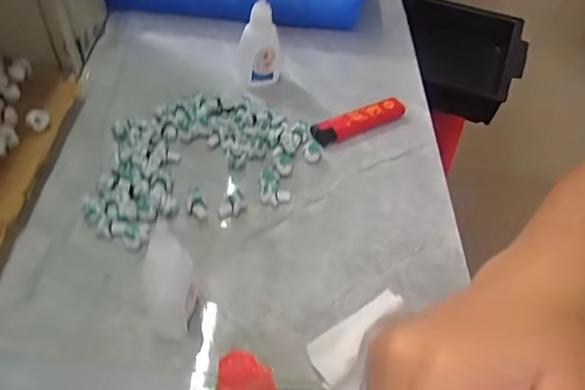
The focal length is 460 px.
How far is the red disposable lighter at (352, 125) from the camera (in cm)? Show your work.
Endpoints: (313, 137), (404, 105)
Actual span ≈ 7.5 cm
Apparent span = √((404 - 313)² + (137 - 105)²) = 96 px
Depth = focal length · actual span / apparent span = 460 · 7.5 / 96 = 35.9 cm
